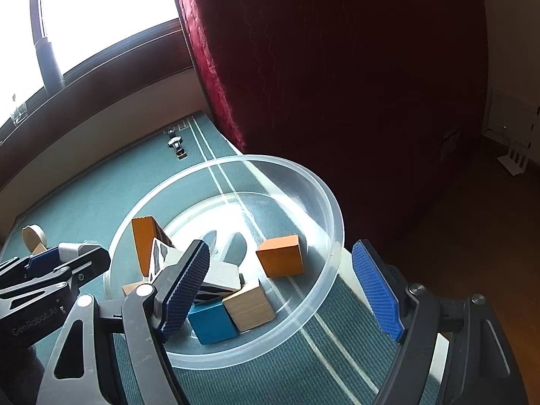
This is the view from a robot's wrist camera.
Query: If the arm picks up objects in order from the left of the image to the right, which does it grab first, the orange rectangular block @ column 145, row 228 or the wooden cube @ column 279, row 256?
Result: The orange rectangular block
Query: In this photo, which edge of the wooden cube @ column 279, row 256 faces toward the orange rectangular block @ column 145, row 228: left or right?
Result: Left
